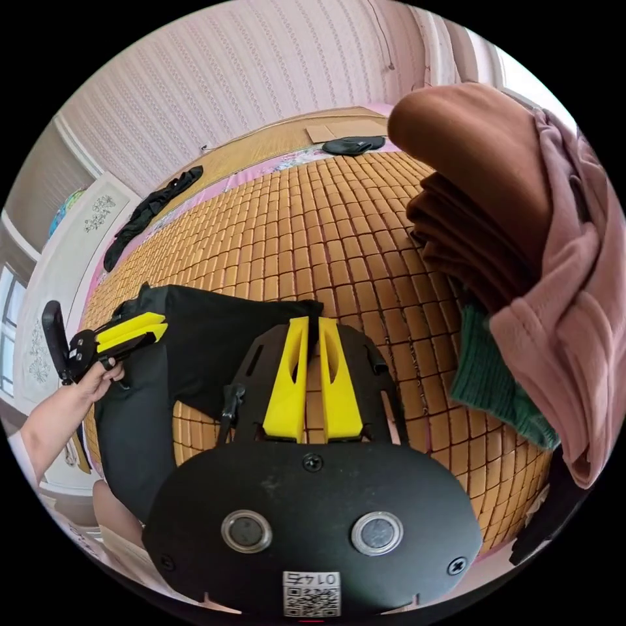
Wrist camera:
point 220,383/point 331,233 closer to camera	Point 220,383
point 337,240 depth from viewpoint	25 cm
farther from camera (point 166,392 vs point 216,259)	Point 216,259
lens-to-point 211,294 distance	26 cm
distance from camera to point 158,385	23 cm
